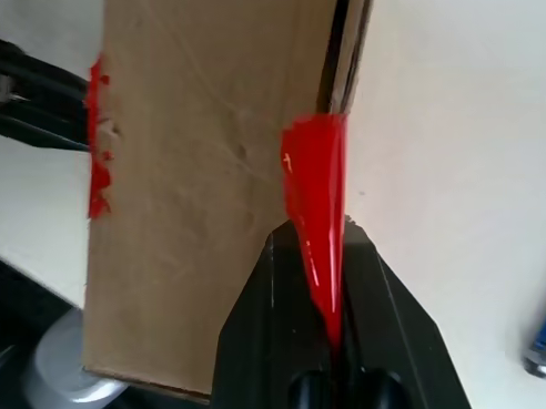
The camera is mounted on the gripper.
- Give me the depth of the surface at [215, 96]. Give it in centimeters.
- 9.9 centimeters.
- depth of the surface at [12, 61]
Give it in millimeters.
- 158 millimeters.
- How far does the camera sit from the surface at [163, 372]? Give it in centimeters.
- 11.3 centimeters.
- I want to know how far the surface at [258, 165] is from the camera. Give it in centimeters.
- 10.0 centimeters.
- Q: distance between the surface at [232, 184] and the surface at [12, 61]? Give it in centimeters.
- 11.1 centimeters.
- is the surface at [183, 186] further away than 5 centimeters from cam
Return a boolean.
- True
